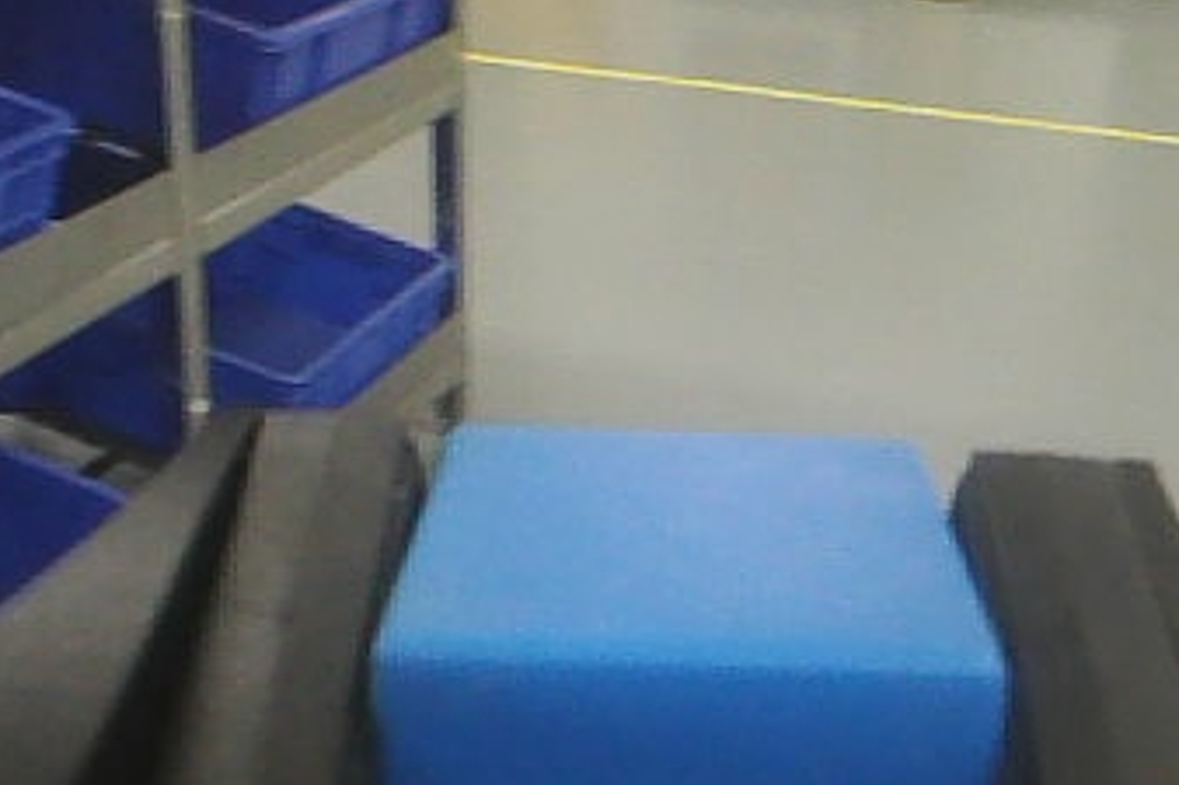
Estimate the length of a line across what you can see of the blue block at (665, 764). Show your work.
Physical size ~ 3.1 cm
Endpoints: (385, 764), (995, 764)
Apparent size = 995 - 385 = 610 px
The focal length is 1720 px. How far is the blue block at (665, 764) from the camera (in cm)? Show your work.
Distance from the camera = focal length * physical size / apparent size = 1720 * 3.1 / 610 = 8.7 cm
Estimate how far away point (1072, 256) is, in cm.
309.5
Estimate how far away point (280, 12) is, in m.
2.135
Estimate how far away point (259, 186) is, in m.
1.805
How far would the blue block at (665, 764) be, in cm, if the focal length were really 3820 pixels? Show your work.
Distance from the camera = focal length * physical size / apparent size = 3820 * 3.1 / 610 = 19.4 cm
